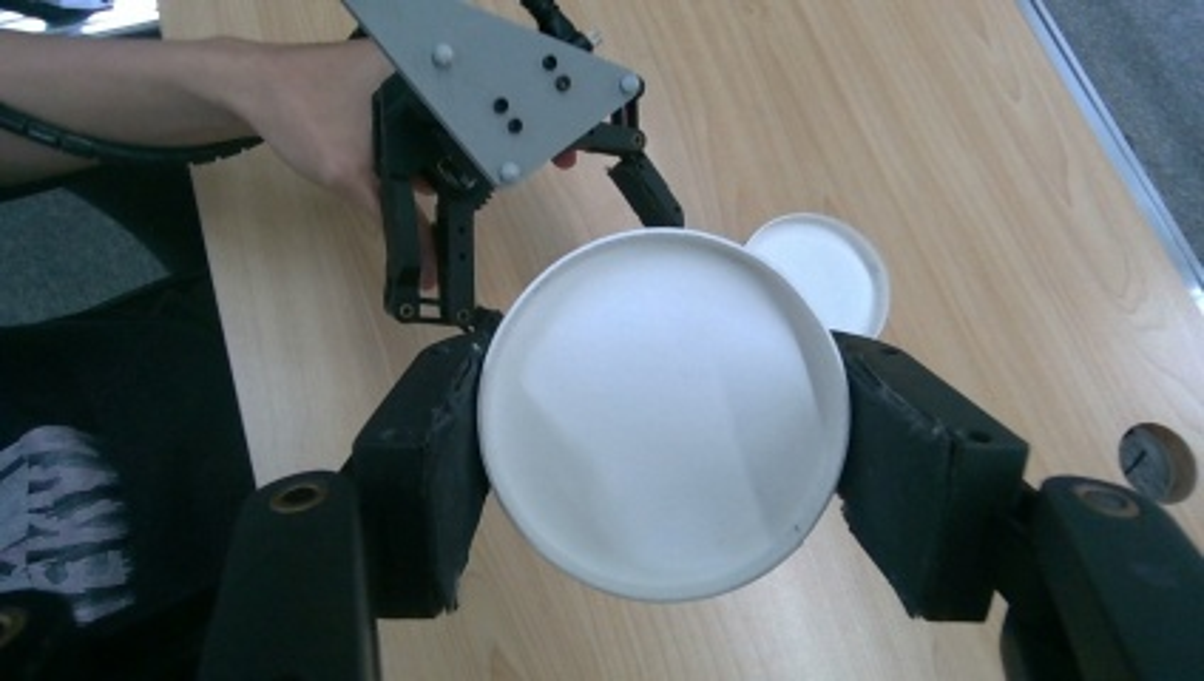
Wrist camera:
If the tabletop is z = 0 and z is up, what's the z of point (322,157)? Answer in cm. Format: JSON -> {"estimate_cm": 13.7}
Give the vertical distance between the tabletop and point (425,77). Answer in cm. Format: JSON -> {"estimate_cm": 21.8}
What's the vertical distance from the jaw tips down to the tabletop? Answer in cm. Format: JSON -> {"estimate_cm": 25.4}
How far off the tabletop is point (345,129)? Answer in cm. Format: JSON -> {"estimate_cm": 14.2}
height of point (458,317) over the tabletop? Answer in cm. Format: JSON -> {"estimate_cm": 12.2}
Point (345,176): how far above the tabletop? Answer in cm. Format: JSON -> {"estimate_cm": 13.6}
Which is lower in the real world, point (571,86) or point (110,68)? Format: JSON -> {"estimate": "point (110,68)"}
